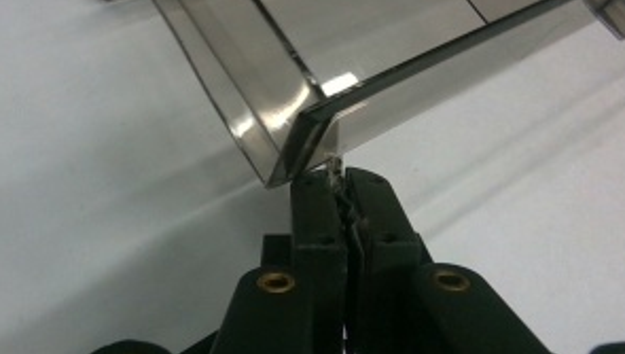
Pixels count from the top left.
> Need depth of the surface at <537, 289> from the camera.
0.15 m
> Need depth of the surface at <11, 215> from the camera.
0.12 m
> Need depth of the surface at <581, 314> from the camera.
0.15 m
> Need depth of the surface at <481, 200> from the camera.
0.15 m
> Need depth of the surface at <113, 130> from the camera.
0.13 m
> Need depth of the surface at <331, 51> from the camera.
0.16 m
